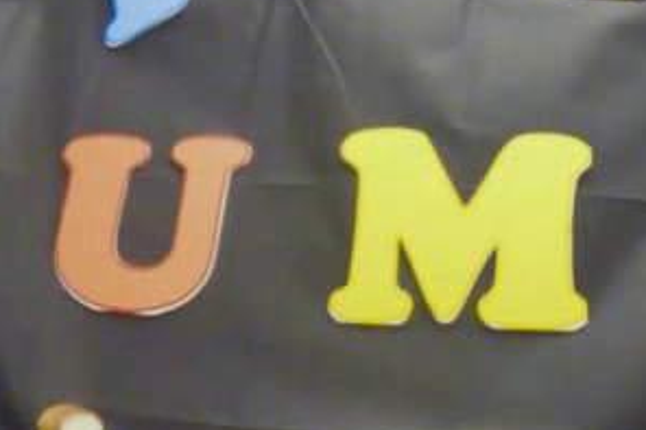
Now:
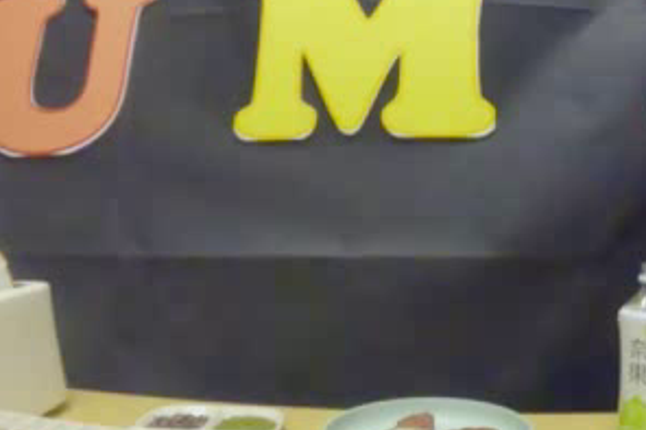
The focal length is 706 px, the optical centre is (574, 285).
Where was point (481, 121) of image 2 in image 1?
[574, 315]
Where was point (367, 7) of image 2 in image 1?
[463, 194]
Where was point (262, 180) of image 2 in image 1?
[357, 362]
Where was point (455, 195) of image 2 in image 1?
[548, 386]
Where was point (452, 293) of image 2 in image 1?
out of view
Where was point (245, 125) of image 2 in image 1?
[341, 307]
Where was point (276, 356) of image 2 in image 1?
out of view
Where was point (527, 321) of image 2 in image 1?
out of view
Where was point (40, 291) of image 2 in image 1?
out of view
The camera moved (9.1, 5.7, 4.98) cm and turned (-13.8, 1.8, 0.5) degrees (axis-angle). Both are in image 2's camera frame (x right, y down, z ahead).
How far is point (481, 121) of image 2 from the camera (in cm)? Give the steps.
Match in image 1: (574, 315)
Lens distortion: too large to triangulate
Depth ~ 89.3 cm
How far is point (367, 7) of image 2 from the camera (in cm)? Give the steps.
Match in image 1: (463, 194)
Lens distortion: too large to triangulate
Depth ~ 85.6 cm
